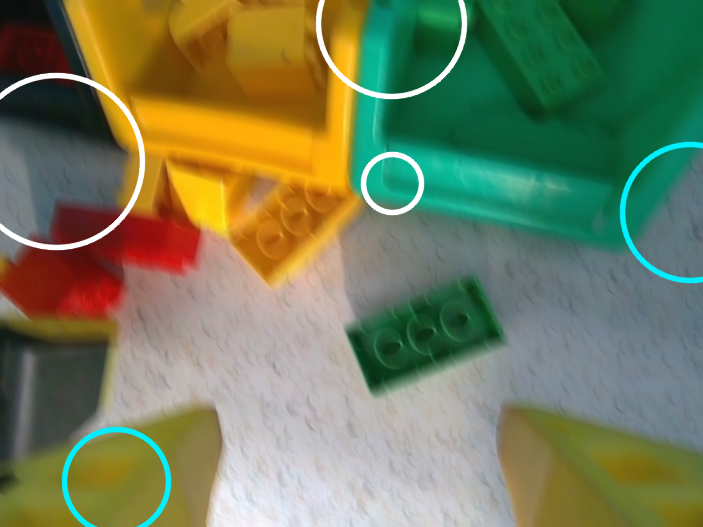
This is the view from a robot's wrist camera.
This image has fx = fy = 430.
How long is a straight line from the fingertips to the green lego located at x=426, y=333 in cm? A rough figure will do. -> 11 centimetres
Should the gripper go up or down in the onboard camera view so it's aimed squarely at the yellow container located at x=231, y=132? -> up
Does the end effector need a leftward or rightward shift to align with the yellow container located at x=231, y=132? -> left
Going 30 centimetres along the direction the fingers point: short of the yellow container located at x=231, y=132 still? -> no
